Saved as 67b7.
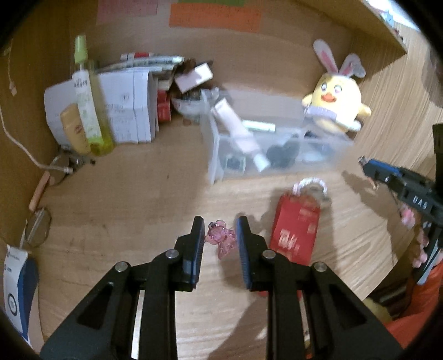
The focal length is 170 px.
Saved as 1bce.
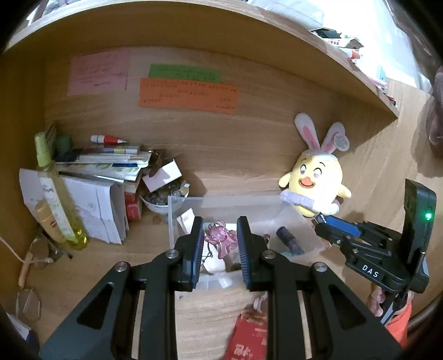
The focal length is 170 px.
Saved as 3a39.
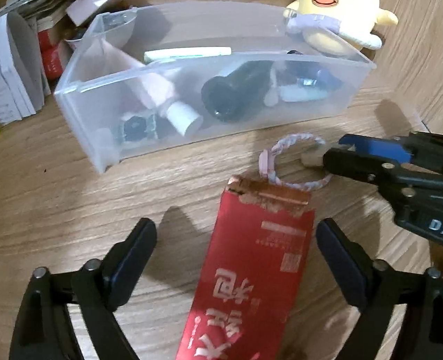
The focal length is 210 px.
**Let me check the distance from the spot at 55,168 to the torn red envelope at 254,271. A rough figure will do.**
18 cm

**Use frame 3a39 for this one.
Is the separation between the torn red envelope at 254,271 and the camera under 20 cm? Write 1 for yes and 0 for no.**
1

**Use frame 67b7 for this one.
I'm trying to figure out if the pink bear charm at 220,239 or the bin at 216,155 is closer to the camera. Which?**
the pink bear charm

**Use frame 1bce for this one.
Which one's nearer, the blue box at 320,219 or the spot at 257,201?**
the blue box at 320,219

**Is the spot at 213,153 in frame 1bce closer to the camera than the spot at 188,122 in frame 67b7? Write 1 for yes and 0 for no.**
0

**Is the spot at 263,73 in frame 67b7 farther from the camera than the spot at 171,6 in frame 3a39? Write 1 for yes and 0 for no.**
1

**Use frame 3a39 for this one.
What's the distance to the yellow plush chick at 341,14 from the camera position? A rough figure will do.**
21 cm

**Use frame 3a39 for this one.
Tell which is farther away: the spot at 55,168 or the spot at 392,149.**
the spot at 55,168

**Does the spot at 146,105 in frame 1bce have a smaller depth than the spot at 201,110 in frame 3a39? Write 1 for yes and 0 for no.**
0

